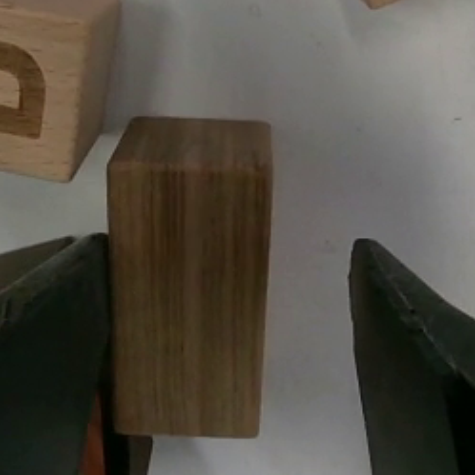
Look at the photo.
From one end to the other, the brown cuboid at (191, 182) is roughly 6.3 centimetres.
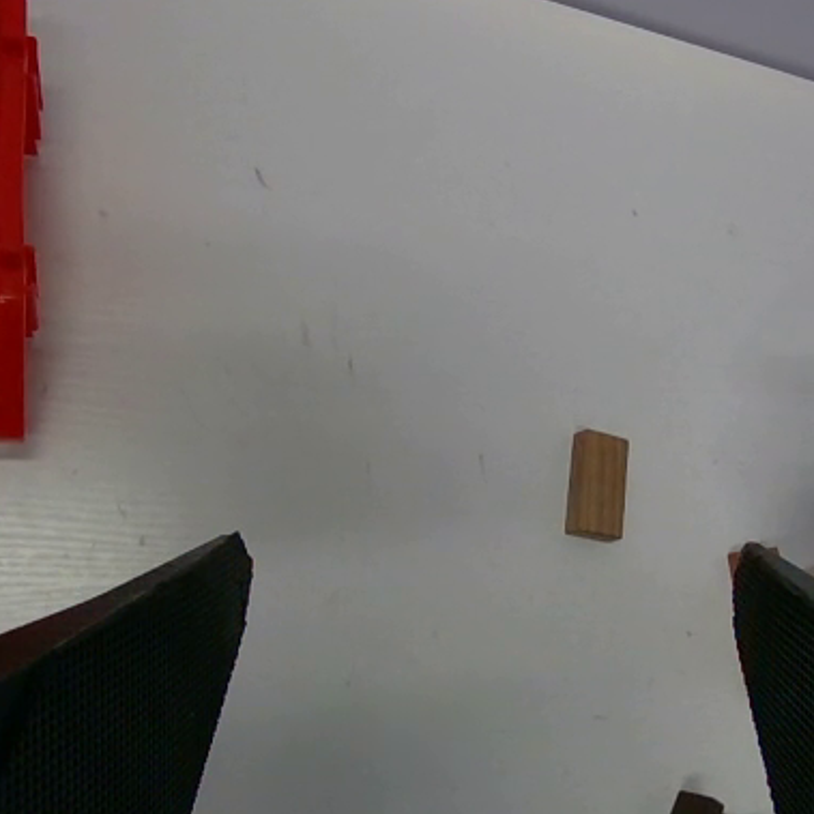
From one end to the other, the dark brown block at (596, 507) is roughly 6.0 centimetres.
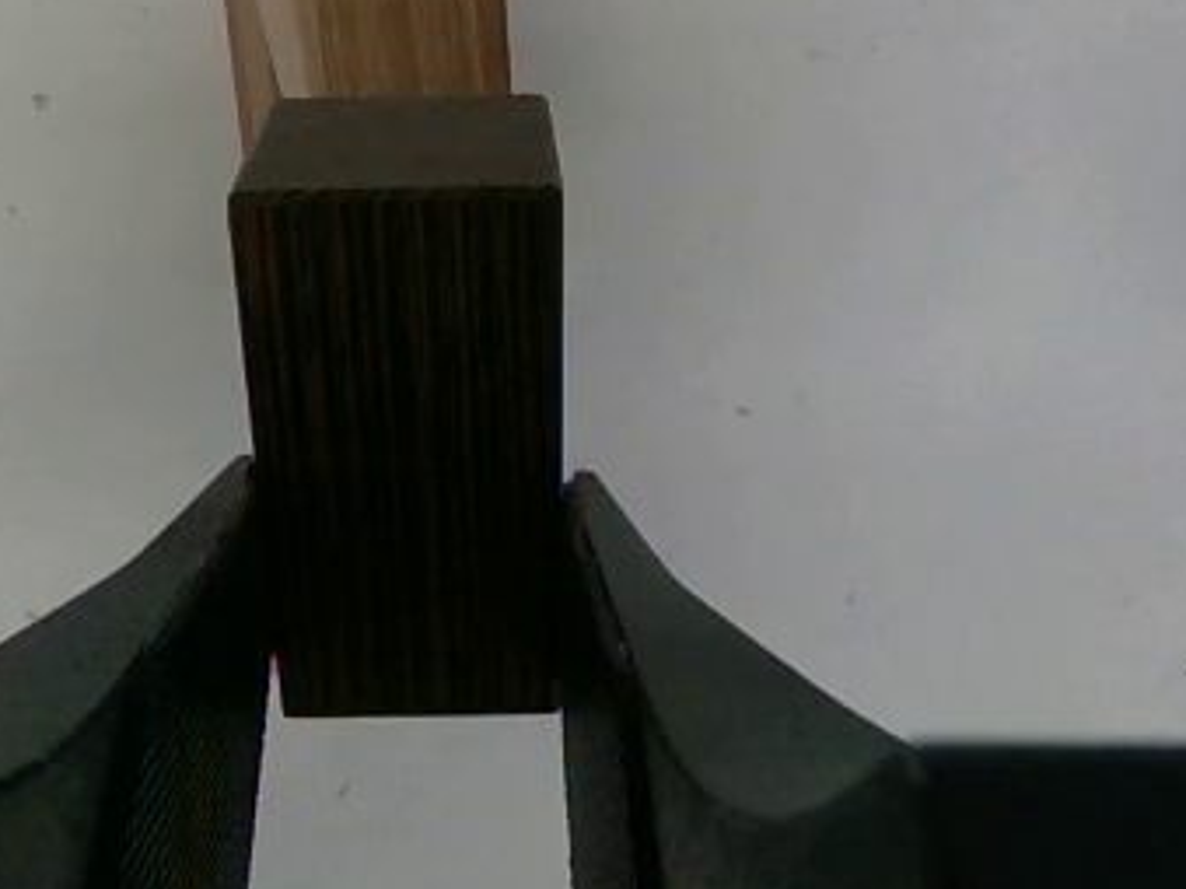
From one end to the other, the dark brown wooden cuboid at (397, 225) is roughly 6.5 centimetres.
